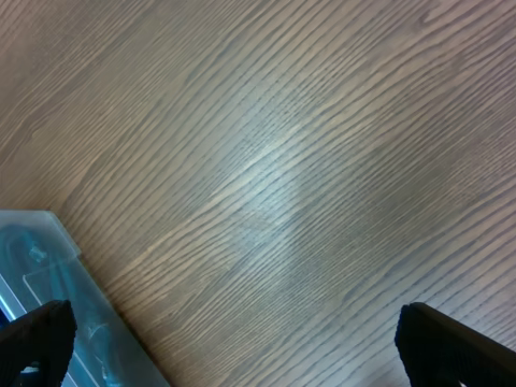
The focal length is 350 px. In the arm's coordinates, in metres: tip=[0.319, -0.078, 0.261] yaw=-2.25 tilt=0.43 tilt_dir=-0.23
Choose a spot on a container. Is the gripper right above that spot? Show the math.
Container: at (17, 246)
Going straight down, the gripper lands at: (288, 213)
Error right in the picture ~ -0.264 m
Error up in the picture ~ -0.032 m
Picture right, in the arm's axes = (cos(yaw), sin(yaw)) = (cos(-2.25), sin(-2.25)) = (-0.628, -0.778)
Picture up, in the arm's axes = (-sin(yaw), cos(yaw)) = (0.778, -0.628)
Move = error right * picture right + error up * picture up = -0.264 * (-0.628, -0.778) + (-0.032) * (0.778, -0.628) = (0.141, 0.225) m
New position = tip + move = (0.319, -0.078) + (0.141, 0.225) = (0.460, 0.147) m
Distance to move = sqrt(0.141**2 + 0.225**2) = 0.266 m
Lined up (within 0.02 m)? 0.266 >= 0.02, so no
